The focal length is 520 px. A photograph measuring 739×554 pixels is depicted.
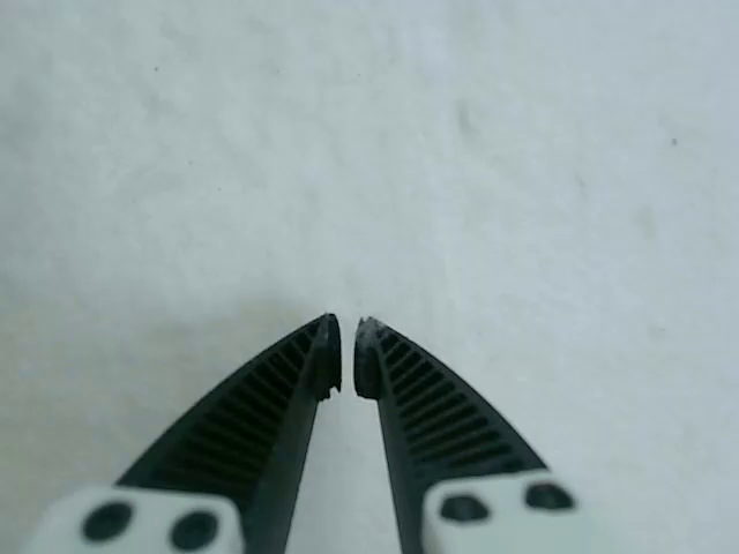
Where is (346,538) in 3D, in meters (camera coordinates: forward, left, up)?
(0.160, 0.011, -0.080)

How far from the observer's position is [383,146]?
18.1 cm

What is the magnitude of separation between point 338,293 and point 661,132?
14.4cm

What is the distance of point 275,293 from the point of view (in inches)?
6.51

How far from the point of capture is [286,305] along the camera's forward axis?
0.543ft

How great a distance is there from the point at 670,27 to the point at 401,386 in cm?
20.1

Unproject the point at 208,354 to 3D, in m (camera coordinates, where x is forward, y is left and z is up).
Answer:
(0.158, 0.053, -0.024)

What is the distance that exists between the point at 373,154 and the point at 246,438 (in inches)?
4.45

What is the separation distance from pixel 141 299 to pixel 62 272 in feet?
0.08

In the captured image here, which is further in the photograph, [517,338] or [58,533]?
[517,338]

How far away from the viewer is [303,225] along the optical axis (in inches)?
6.71

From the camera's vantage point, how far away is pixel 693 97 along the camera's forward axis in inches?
8.35

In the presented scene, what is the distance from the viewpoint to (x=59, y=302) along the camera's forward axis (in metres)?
0.15

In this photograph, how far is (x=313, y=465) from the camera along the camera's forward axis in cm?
16.0

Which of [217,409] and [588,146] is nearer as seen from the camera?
[217,409]

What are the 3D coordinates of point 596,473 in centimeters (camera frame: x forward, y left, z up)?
(18.0, -7.4, -6.8)

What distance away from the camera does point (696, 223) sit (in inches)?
8.01

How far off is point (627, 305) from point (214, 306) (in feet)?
0.48

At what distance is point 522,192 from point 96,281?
14.4 centimetres

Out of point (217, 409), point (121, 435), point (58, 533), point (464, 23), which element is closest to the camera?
point (58, 533)

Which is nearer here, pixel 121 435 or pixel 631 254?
pixel 121 435

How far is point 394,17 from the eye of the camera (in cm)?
18.9

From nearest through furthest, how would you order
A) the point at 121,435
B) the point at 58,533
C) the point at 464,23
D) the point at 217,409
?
the point at 58,533
the point at 217,409
the point at 121,435
the point at 464,23
